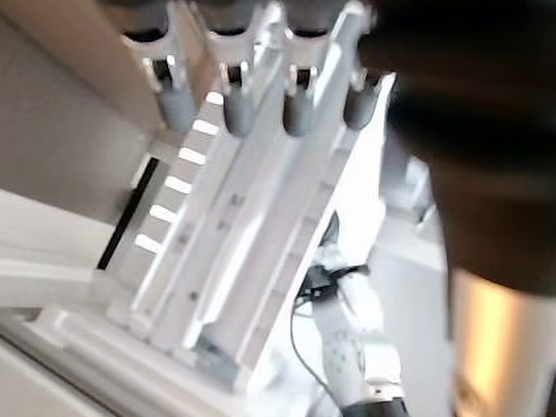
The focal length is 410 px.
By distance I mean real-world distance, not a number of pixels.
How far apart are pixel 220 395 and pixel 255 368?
0.031m

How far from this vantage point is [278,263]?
1.022ft

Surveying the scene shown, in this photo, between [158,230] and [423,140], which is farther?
[158,230]

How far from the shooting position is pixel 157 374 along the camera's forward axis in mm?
272

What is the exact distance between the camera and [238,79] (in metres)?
0.172

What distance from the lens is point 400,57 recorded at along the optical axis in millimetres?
65

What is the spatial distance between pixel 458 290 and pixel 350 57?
0.315 m

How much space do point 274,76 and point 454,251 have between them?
318mm

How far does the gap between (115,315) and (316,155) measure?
20.5 centimetres

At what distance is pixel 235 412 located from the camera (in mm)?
260

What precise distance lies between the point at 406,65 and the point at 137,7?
62 mm

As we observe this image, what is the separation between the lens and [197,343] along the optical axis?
0.305 m

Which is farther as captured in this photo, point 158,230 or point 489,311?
point 158,230

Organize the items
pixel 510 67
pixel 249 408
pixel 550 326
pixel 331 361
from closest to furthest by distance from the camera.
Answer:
pixel 510 67
pixel 550 326
pixel 249 408
pixel 331 361

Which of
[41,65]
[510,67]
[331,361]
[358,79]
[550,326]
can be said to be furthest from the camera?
[41,65]

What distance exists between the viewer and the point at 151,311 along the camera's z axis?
316 mm

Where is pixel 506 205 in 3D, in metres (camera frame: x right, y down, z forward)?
(0.036, 0.000, 0.066)

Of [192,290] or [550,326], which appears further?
[192,290]

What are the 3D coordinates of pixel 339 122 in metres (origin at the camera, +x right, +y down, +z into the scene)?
(0.051, -0.069, 0.343)

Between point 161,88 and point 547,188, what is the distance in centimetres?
13.5

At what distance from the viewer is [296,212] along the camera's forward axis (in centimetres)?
32.4

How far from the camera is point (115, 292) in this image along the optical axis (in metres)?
0.331

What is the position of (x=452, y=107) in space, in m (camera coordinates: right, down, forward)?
(0.027, -0.015, 0.064)
